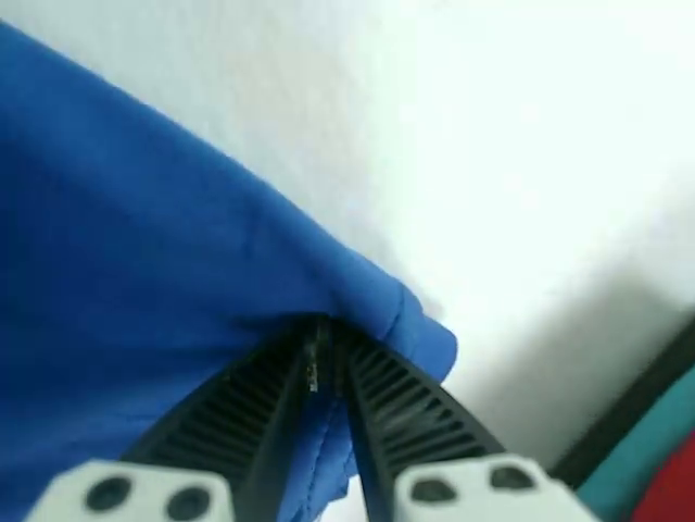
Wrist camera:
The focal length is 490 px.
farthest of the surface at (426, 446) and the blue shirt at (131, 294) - The blue shirt at (131, 294).
